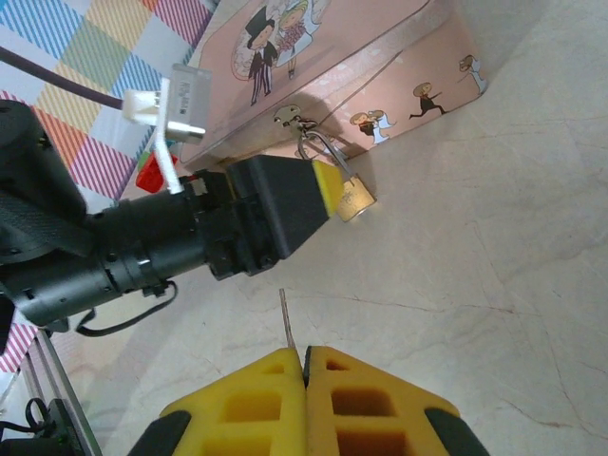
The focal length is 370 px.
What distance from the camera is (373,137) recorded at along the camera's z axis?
0.961 ft

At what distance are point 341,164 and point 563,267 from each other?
154mm

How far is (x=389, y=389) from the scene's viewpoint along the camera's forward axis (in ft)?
0.229

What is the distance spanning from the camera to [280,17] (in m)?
0.312

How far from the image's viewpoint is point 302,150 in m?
0.275

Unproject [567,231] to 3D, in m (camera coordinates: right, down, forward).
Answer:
(0.141, 0.001, 0.195)

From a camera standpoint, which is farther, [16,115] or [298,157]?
[298,157]

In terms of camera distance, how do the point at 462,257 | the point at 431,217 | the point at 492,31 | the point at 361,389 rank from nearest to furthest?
the point at 361,389, the point at 462,257, the point at 431,217, the point at 492,31

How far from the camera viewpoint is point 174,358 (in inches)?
14.71

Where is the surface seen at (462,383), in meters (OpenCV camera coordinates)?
(0.088, 0.083, 0.200)

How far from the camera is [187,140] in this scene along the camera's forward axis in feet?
0.788

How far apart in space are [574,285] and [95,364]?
518 millimetres

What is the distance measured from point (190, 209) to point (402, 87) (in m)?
0.161

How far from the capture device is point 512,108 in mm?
240

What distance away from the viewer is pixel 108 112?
0.680 meters

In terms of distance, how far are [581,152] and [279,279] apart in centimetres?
22.4

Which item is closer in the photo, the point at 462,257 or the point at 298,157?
the point at 462,257
